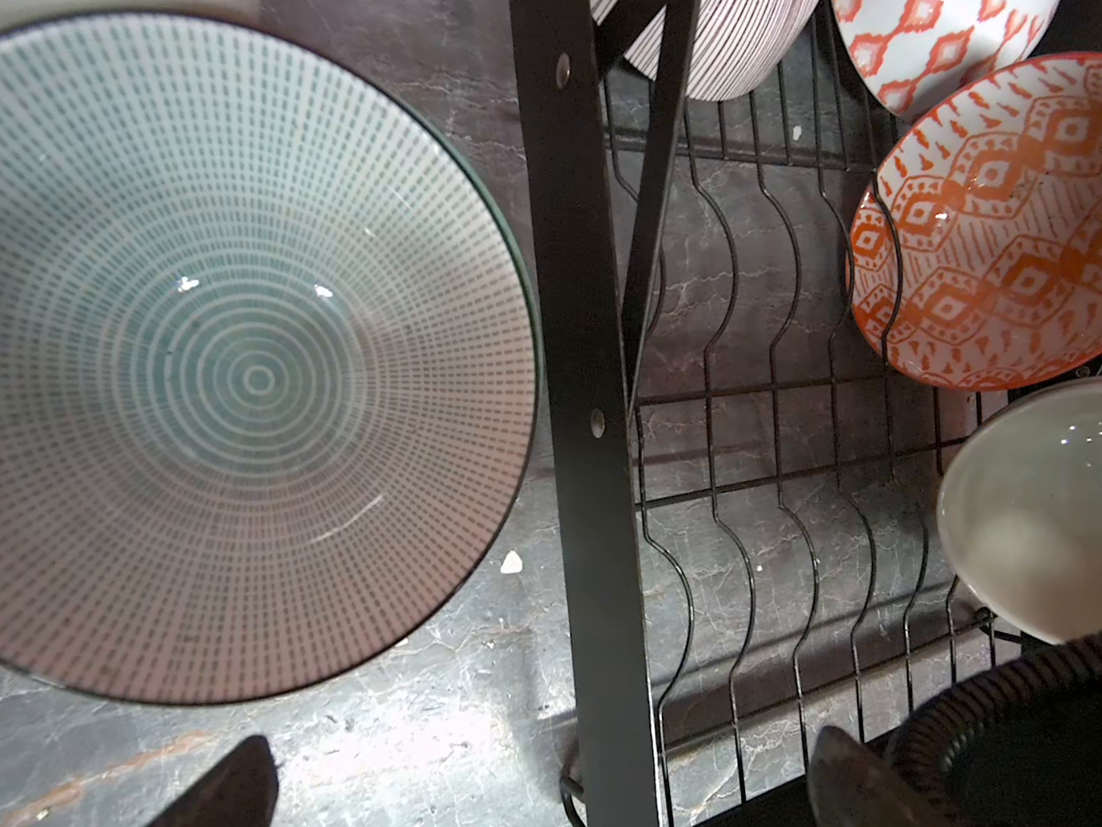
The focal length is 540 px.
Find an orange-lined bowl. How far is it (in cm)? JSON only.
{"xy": [1027, 226], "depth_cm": 23.8}
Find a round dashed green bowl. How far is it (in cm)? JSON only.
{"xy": [156, 351], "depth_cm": 12.9}
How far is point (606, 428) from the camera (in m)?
0.152
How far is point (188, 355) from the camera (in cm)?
13.2
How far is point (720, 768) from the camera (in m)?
0.249
